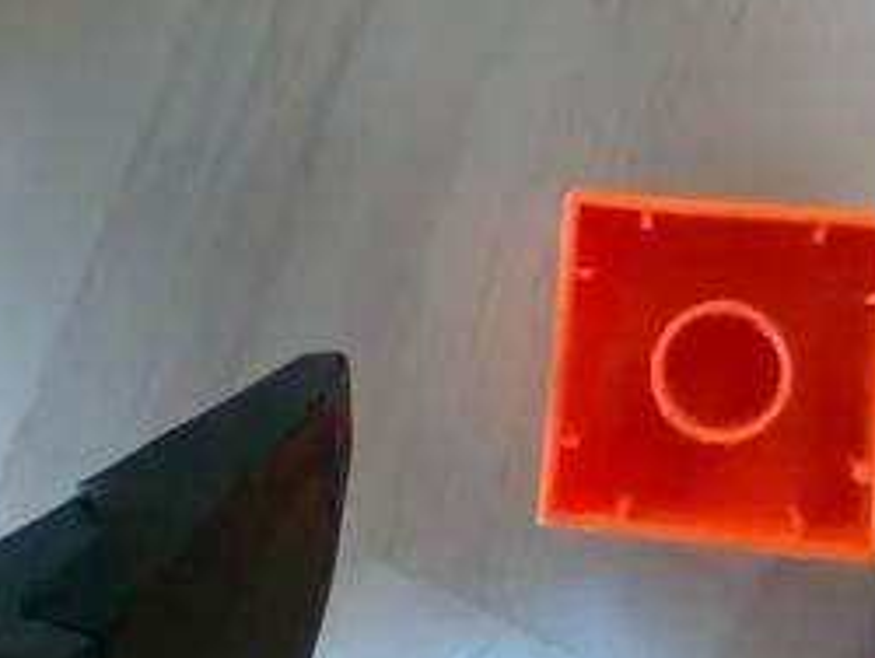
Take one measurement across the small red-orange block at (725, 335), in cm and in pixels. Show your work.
Physical size ≈ 3.4 cm
Opposite edges: (713, 543), (733, 201)
Apparent size = √((733 - 713)² + (543 - 201)²) = 343 px
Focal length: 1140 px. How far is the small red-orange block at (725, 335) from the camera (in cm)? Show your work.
Depth = focal length × physical size / apparent size = 1140 × 3.4 / 343 = 11.3 cm
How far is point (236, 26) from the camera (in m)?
0.139
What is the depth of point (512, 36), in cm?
13.4
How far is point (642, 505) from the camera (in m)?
0.117
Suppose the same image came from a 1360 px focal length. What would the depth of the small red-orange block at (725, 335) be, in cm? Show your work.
Depth = focal length × physical size / apparent size = 1360 × 3.4 / 343 = 13.5 cm
